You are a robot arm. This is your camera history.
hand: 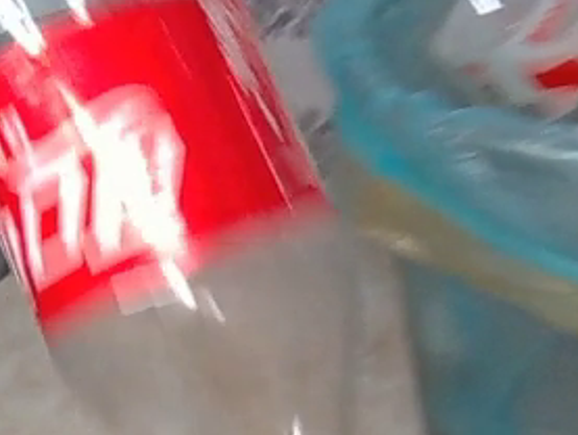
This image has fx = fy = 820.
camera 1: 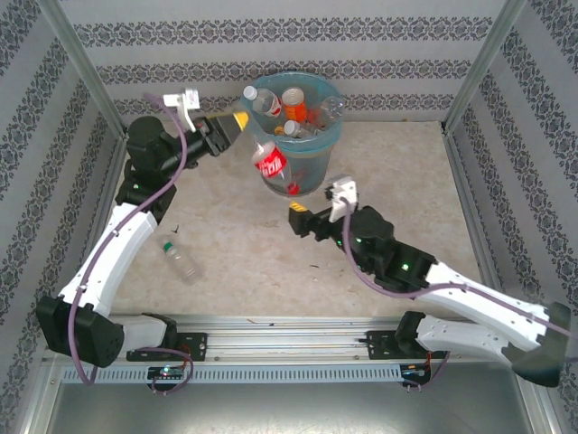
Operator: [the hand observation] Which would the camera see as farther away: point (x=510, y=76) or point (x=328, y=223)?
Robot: Point (x=510, y=76).
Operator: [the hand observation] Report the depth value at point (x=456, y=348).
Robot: 13.8 inches.
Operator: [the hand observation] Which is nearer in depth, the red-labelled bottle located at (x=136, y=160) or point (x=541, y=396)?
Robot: The red-labelled bottle located at (x=136, y=160).
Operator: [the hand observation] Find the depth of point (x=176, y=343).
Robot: 5.5 inches.
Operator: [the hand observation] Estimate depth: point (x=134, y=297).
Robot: 5.5 inches.
